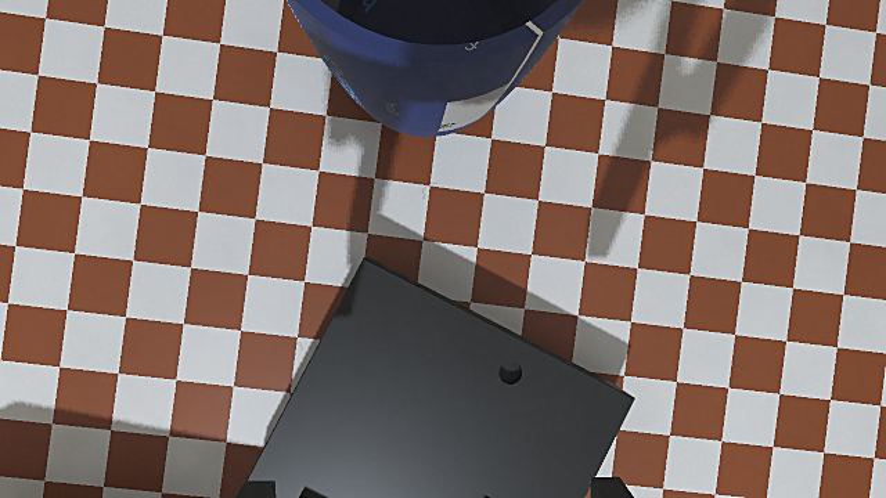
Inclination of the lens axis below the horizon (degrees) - 87 deg
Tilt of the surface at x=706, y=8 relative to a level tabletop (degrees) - 0 deg
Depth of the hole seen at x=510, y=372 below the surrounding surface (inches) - 0.2 inches
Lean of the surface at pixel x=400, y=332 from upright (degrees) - 90 deg
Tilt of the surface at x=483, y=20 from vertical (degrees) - 90 deg
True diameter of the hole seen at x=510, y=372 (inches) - 0.3 inches
